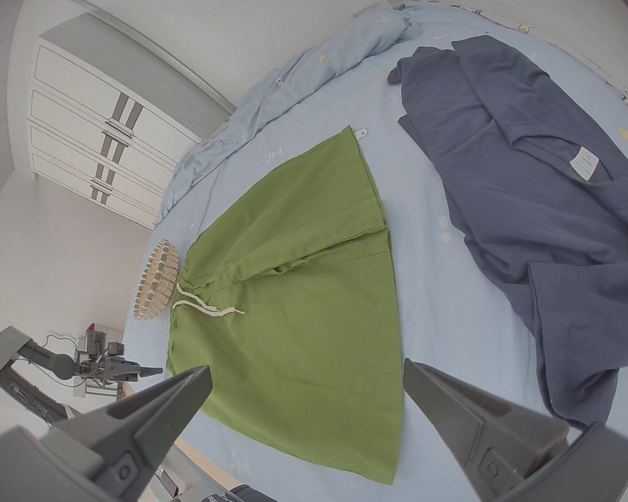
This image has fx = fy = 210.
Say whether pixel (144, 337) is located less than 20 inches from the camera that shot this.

No.

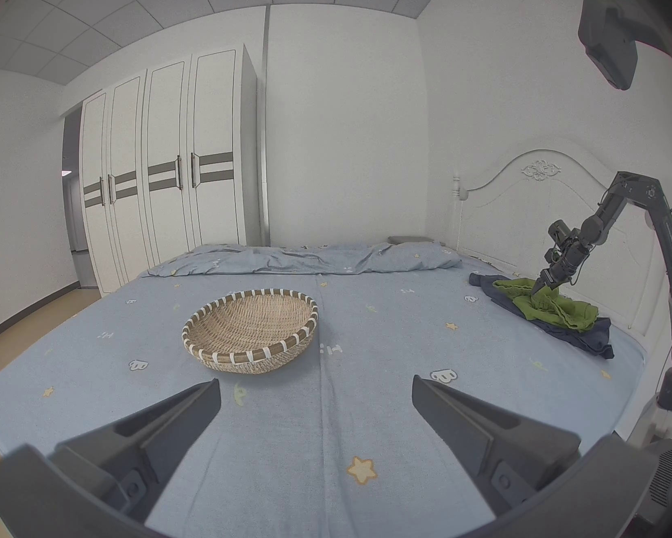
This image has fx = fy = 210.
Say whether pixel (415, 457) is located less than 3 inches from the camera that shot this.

No.

